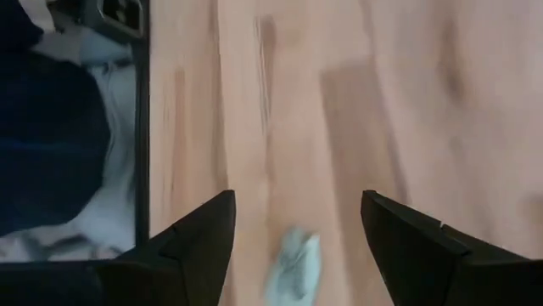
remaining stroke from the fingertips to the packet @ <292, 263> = 53 mm
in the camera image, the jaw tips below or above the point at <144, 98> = below
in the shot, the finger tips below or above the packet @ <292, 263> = above
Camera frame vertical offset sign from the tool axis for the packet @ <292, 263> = down
